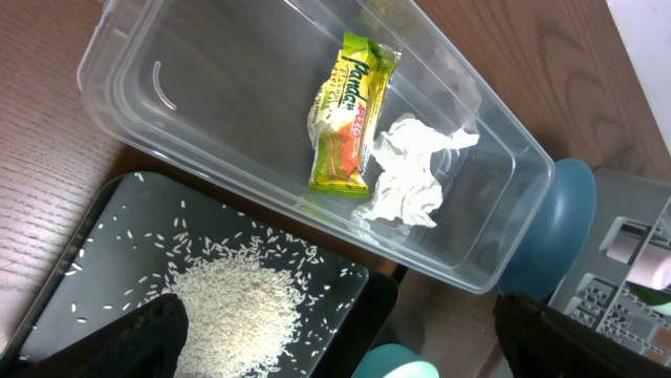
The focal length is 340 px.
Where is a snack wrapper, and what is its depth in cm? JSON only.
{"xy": [343, 116], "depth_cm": 25.1}
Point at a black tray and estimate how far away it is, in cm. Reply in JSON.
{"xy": [136, 206], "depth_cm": 23.7}
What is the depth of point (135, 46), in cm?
21.0
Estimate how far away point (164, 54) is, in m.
0.221
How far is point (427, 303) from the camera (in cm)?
42.9
